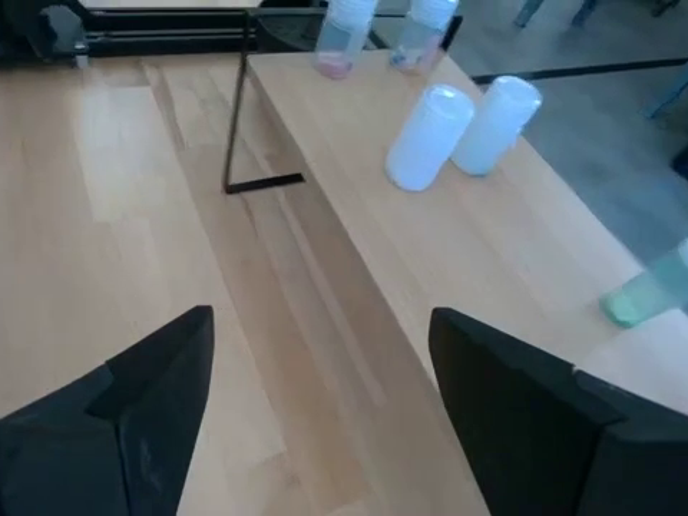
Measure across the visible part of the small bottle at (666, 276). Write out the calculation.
True span ≈ 2.8 cm
Opposite edges: (659, 260), (679, 306)
Span in the image = √((679 - 659)² + (306 - 260)²) = 50 px
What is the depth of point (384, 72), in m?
0.390
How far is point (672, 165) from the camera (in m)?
2.321
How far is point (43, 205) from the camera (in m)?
0.420
